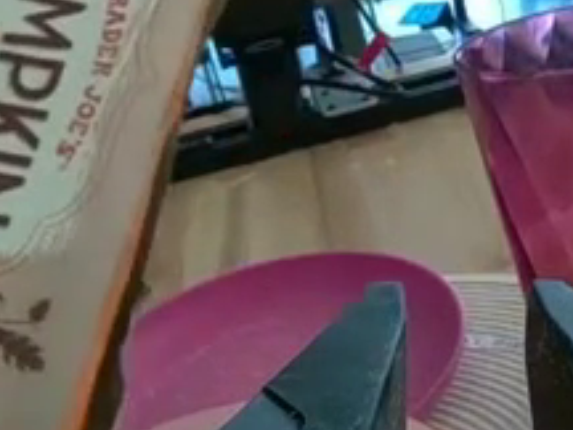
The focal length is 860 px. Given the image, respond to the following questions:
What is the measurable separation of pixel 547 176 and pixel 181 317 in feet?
0.870

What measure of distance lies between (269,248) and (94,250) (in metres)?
0.421

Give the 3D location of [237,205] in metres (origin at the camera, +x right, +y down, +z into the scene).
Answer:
(-0.038, -0.008, 0.729)

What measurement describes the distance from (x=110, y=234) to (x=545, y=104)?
0.510ft

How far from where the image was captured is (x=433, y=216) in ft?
1.963

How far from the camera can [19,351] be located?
0.212 m

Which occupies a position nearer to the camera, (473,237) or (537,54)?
(537,54)

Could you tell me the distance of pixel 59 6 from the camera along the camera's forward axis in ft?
0.743

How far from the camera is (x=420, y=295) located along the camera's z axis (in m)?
0.440

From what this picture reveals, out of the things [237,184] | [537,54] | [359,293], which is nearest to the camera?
[537,54]

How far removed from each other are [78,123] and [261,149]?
0.609 m

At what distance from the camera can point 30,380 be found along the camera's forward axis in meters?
0.210

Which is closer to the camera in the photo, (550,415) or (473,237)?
(550,415)

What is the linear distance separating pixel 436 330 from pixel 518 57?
14.7 cm

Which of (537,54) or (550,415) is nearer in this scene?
(550,415)

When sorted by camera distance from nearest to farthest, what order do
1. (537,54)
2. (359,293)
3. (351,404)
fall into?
1. (351,404)
2. (537,54)
3. (359,293)

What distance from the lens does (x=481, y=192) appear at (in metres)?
0.613

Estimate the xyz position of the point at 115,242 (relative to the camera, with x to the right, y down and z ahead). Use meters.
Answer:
(-0.039, 0.006, 0.211)

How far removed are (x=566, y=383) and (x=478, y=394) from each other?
0.314m

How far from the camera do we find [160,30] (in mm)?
219

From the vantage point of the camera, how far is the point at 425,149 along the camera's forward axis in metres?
0.729

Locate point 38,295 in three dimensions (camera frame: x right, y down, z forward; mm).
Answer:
(-57, 19, 213)

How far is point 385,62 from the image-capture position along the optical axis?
91.9 centimetres
